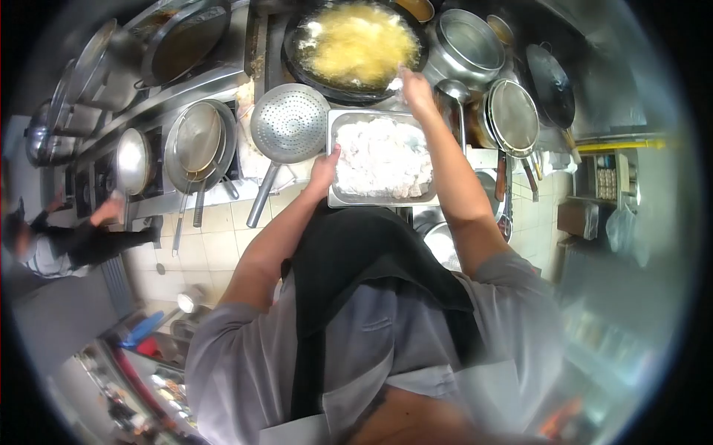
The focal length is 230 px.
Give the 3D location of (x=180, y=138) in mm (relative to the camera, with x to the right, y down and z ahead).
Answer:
(-594, -265, 622)

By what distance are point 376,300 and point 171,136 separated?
84.7cm

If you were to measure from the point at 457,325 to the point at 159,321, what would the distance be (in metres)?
1.760

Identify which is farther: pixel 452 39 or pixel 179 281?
pixel 179 281

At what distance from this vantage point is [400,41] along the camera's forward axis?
560 mm

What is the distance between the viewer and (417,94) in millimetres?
383

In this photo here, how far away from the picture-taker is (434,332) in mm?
191

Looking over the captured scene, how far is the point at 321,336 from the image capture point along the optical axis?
8.04 inches

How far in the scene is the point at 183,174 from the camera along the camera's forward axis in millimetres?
649

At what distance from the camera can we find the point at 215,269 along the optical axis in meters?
1.446

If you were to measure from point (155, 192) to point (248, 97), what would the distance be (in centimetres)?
53.9

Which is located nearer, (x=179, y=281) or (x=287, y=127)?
(x=287, y=127)

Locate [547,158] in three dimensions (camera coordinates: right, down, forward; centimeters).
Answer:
(92.4, -25.1, 72.4)

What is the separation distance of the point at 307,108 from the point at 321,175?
0.958ft

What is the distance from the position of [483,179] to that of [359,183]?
783 millimetres

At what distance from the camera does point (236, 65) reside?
58.2 centimetres

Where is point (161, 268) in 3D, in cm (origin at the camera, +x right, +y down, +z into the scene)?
(-151.3, 45.9, 135.8)

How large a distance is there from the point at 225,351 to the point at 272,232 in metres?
0.291

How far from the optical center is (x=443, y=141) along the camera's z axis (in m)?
0.398

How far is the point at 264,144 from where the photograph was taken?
2.200ft
